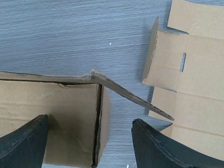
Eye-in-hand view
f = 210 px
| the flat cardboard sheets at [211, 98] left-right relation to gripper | right |
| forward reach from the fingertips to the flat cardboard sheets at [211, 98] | 4 inches |
